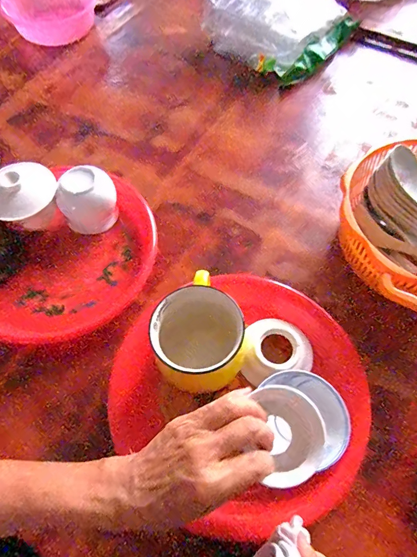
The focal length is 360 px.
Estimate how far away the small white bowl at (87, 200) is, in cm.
46.9
